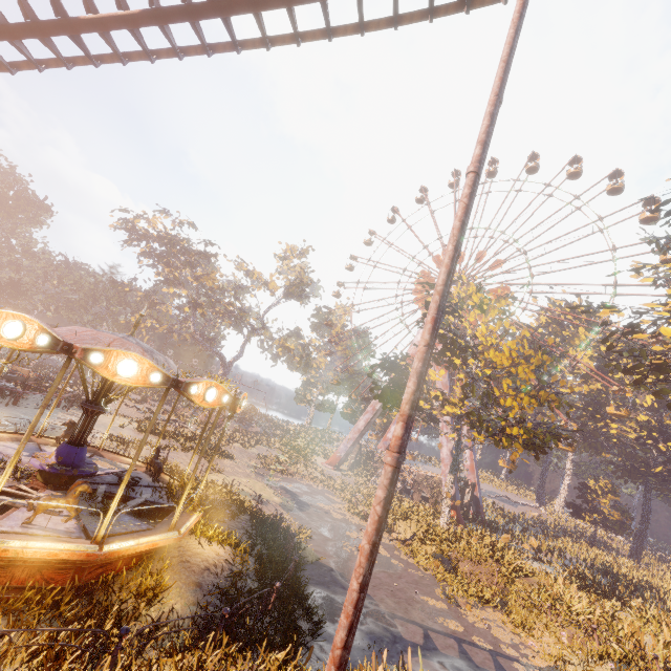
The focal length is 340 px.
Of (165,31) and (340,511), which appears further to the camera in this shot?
(340,511)

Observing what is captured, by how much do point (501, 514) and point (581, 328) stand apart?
3521cm

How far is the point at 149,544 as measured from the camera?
7613 mm

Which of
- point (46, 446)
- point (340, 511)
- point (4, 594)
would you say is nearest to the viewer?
point (4, 594)

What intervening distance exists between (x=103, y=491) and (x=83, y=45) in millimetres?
12967

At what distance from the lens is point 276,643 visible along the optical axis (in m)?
7.24

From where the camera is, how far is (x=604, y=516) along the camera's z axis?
3928 cm

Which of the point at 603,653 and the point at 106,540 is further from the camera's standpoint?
the point at 603,653

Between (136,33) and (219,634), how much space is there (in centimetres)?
1513

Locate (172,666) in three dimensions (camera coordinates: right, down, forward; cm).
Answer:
(-267, 543, 550)

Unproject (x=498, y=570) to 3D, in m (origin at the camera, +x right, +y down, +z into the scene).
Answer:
(8.46, 12.21, 17.41)

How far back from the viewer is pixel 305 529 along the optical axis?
17.6m

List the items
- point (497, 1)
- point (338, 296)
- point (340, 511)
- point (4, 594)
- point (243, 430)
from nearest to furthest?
point (4, 594) → point (497, 1) → point (340, 511) → point (243, 430) → point (338, 296)

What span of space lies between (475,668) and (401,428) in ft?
40.1

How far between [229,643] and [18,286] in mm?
73571

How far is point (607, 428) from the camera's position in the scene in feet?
179

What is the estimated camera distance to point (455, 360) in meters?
23.8

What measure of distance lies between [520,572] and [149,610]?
2074 centimetres

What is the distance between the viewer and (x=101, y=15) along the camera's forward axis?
351 inches

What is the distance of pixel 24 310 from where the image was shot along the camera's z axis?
187 feet

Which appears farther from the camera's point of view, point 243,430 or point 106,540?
point 243,430

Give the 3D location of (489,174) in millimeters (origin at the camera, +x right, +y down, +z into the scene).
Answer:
(22862, -23954, 49938)

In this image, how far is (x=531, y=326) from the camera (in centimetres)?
6412
